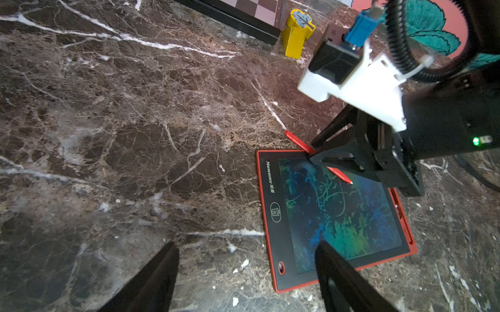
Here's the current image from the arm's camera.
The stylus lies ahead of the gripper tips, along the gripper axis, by 16.1 cm.
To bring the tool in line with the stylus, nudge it right.
